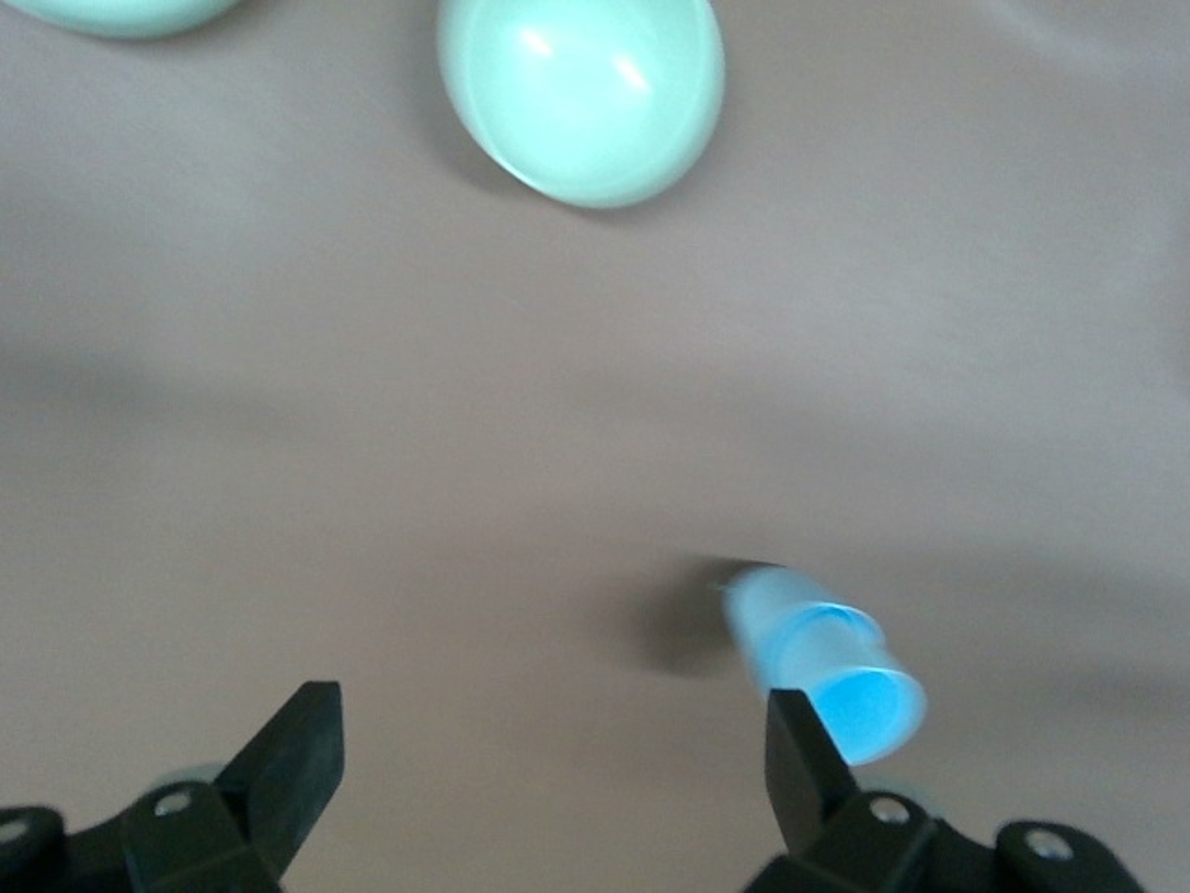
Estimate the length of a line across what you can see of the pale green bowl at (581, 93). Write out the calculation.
Actual span ≈ 14.2 cm
Edge pixels: (452, 105), (720, 105)
Apparent span = 720 - 452 = 268 px
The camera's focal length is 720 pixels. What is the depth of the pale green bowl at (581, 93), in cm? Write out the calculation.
Depth = focal length * actual span / apparent span = 720 * 14.2 / 268 = 38.1 cm
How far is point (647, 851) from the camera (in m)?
0.56
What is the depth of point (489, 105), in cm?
38.4
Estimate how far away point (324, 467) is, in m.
0.45
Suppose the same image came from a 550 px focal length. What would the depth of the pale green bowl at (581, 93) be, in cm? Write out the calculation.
Depth = focal length * actual span / apparent span = 550 * 14.2 / 268 = 29.1 cm
